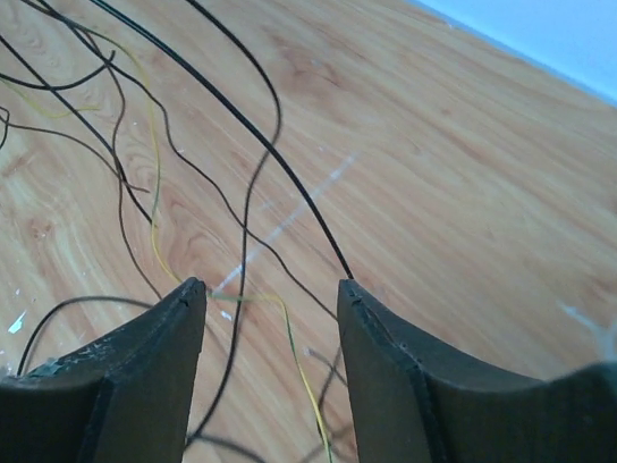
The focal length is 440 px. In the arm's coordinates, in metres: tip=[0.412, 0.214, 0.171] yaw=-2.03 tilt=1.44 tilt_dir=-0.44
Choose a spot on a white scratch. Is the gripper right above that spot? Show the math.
White scratch: pixel (351, 159)
Spot straight below the gripper: (292, 394)
Gap right in the picture: about 0.052 m
Gap up in the picture: about 0.185 m
Picture right, in the arm's axes = (cos(yaw), sin(yaw)) = (cos(-2.03), sin(-2.03)) = (-0.443, -0.896)
Picture up, in the arm's axes = (-sin(yaw), cos(yaw)) = (0.896, -0.443)
Move = gap right * picture right + gap up * picture up = 0.052 * (-0.443, -0.896) + 0.185 * (0.896, -0.443) = (0.143, -0.129) m
New position = tip + move = (0.412, 0.214) + (0.143, -0.129) = (0.555, 0.085) m
Distance to move = sqrt(0.143^2 + (-0.129)^2) = 0.193 m
Lined up (within 0.02 m)? 0.193 >= 0.02, so no
